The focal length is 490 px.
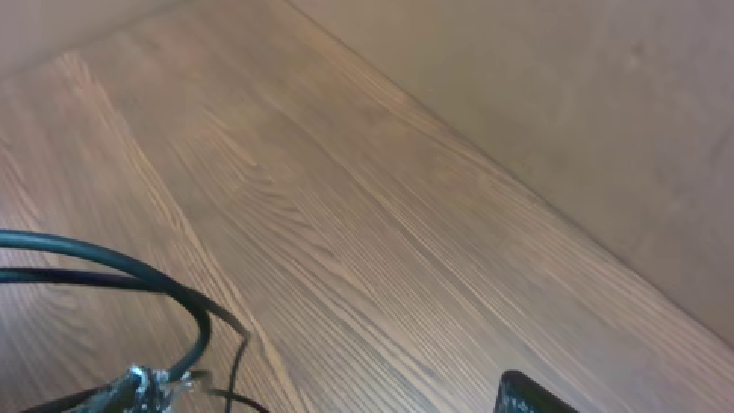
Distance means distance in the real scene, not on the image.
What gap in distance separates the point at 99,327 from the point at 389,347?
331mm

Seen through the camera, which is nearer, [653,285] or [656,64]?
[656,64]

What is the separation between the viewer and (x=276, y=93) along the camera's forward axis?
0.78m

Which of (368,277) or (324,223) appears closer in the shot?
(368,277)

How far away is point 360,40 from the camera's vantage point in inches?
31.42

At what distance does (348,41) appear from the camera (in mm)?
832

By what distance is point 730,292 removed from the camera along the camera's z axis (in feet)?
1.61

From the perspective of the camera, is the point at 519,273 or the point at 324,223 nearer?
the point at 519,273

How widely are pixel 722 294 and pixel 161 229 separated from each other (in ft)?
2.06

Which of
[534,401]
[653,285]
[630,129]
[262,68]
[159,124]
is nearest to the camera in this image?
[534,401]

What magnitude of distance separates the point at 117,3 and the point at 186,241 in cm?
55.6

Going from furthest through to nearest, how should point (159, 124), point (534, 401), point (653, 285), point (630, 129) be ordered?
point (159, 124)
point (653, 285)
point (630, 129)
point (534, 401)

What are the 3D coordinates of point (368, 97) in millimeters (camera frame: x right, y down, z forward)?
(1, -168, 763)

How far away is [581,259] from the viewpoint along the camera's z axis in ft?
1.92

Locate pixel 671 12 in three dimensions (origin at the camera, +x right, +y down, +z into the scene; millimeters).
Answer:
(243, -155, 409)

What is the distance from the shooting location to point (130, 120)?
0.75 meters

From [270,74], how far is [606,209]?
537 millimetres

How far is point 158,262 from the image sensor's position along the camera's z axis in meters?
0.59

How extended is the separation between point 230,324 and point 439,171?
333mm

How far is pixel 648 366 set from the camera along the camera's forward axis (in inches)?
19.95

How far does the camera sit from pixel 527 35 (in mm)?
532

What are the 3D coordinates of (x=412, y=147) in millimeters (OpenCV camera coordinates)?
(62, -82, 696)

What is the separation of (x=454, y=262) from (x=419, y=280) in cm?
4.8
